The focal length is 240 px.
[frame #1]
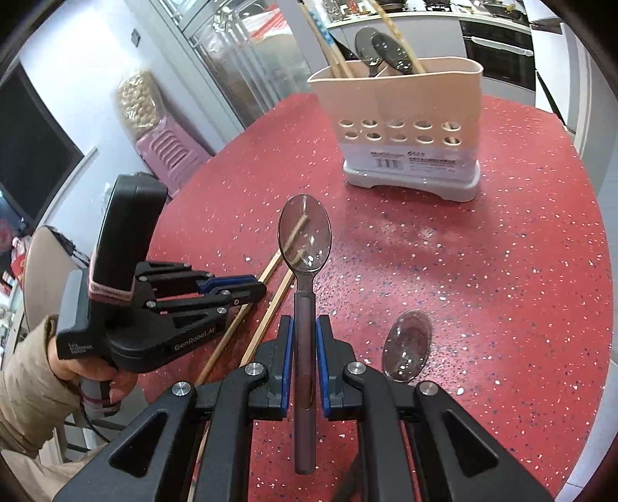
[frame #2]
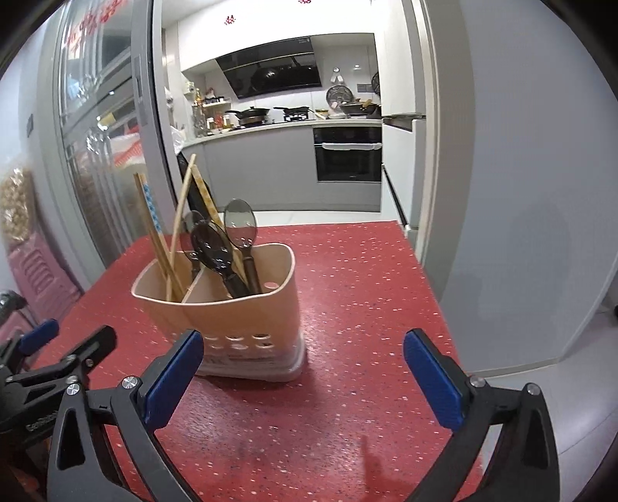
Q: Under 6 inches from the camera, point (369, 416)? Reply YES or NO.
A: NO
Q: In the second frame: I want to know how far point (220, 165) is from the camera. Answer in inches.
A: The distance between the lens and point (220, 165) is 77 inches.
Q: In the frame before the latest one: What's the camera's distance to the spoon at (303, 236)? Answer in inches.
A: By my estimate, the spoon at (303, 236) is 5 inches from the camera.
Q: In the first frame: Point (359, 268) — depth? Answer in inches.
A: The distance between the camera and point (359, 268) comes out to 8 inches.
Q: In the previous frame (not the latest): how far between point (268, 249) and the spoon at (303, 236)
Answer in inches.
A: The distance separating point (268, 249) and the spoon at (303, 236) is roughly 5 inches.
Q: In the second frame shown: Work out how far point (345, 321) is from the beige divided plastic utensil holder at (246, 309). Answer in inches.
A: The straight-line distance between point (345, 321) and the beige divided plastic utensil holder at (246, 309) is 7 inches.
